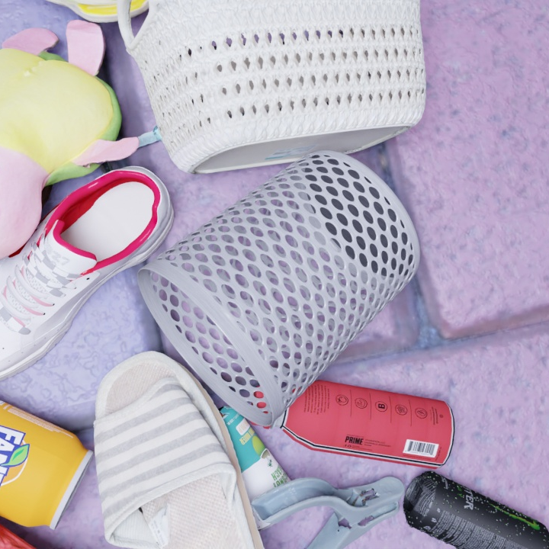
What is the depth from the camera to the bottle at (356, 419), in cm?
62.3
